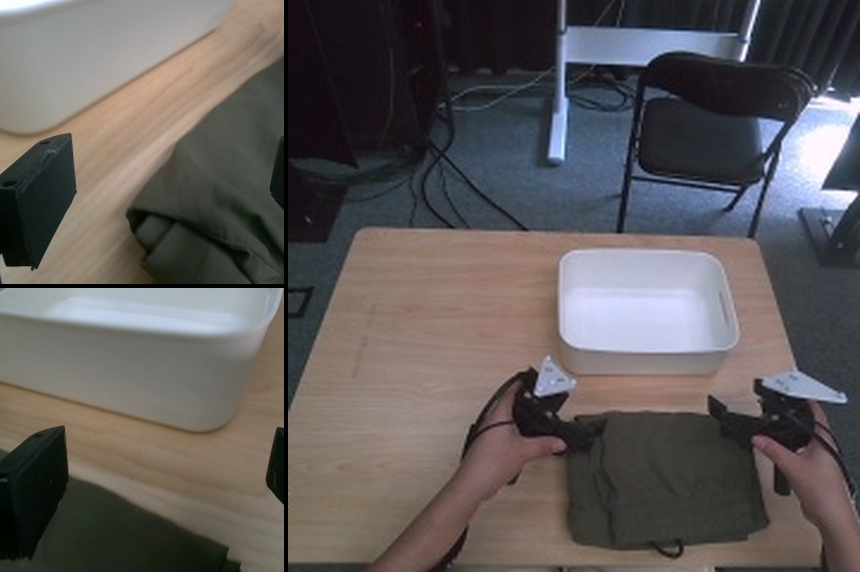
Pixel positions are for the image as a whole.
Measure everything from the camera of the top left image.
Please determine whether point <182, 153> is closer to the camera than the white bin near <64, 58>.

No

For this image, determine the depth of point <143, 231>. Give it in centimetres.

13.1 centimetres

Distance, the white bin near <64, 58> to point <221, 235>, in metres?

0.122 metres

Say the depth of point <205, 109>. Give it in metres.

0.215 metres

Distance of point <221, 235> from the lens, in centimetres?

12.6 centimetres

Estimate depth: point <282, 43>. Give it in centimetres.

28.7 centimetres

